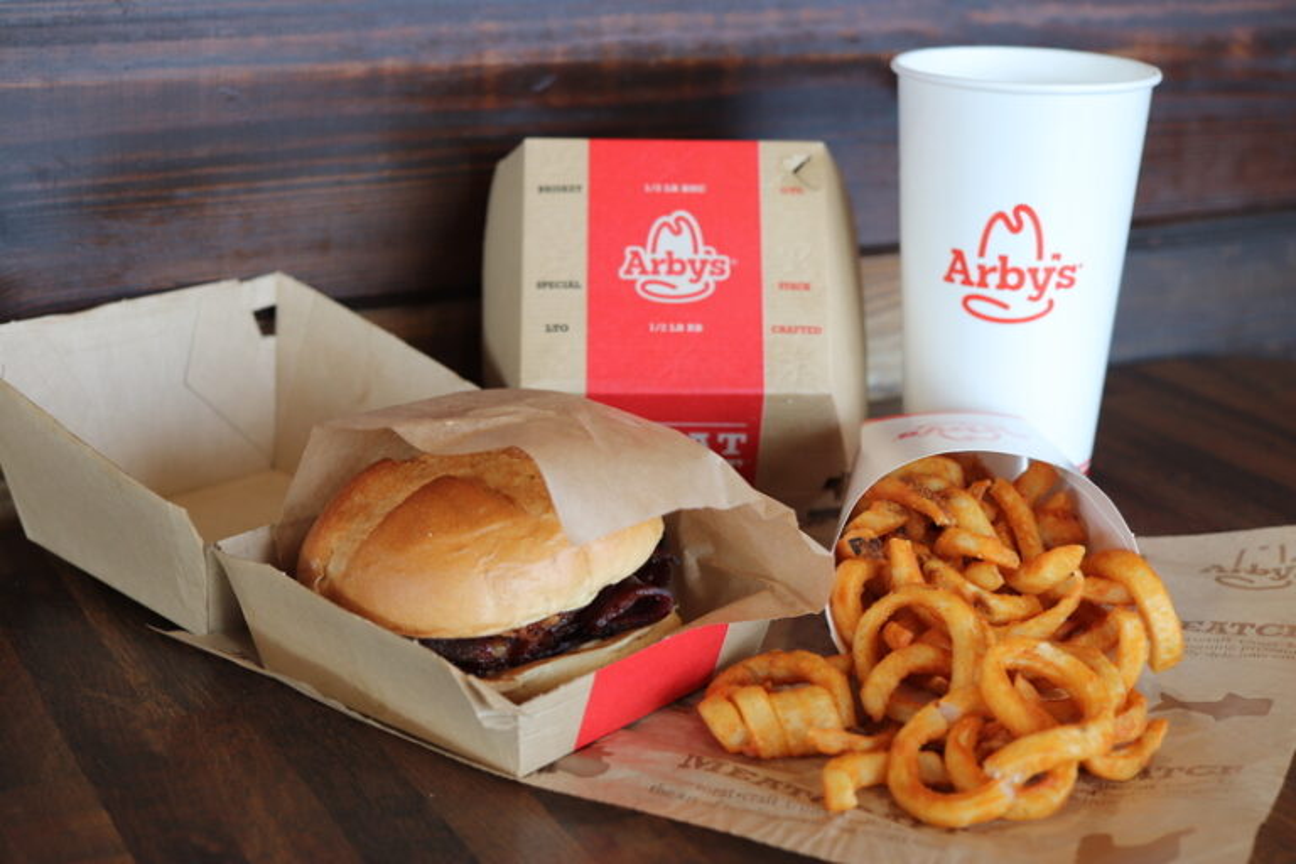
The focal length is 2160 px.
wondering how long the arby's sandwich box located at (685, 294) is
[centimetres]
Around 14.8 centimetres long.

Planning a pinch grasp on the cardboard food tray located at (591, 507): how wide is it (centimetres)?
The cardboard food tray located at (591, 507): about 10.6 centimetres.

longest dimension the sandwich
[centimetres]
I'd put the sandwich at 10.8 centimetres.

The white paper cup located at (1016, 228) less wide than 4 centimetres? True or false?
false

